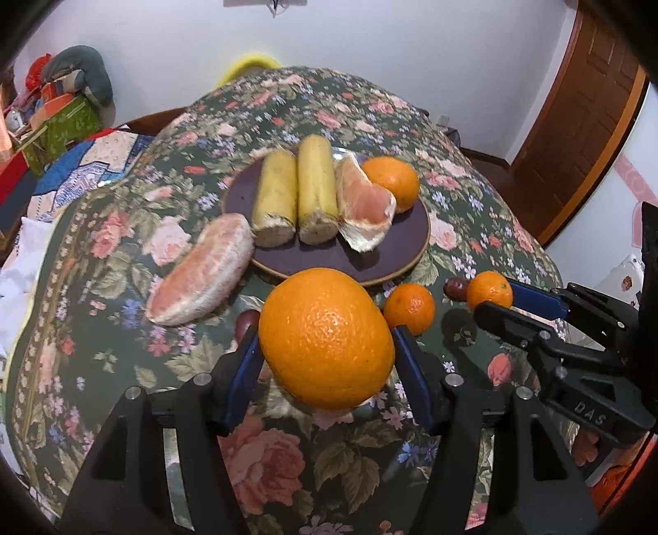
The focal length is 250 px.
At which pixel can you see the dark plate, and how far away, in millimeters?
[288, 264], 190 millimeters

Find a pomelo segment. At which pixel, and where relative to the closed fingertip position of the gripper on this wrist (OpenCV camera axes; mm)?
(364, 206), offset (27, -80, 59)

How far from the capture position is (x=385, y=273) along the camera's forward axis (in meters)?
0.187

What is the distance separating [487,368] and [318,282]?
159 millimetres

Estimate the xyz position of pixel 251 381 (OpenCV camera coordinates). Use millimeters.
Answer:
(-30, 44, 86)

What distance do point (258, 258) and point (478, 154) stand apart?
2231 millimetres

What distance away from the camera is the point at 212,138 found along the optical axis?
334 mm

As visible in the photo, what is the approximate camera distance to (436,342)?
0.169 m

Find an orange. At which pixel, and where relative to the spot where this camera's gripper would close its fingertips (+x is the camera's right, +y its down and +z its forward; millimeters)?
[391,181], offset (54, -108, 80)

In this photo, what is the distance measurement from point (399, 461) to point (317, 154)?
0.260m

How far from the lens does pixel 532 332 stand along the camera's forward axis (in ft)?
0.331

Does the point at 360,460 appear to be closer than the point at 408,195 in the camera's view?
Yes

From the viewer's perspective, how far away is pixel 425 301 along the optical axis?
0.529 feet

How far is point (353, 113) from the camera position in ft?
1.398

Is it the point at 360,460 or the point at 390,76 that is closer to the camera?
the point at 360,460

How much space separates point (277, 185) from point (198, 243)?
3.13 inches

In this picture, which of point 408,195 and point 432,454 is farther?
point 408,195

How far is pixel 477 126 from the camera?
1493 millimetres

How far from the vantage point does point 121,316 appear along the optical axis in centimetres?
13.4

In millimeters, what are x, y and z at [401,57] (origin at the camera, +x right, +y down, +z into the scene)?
(406, -1186, 1039)
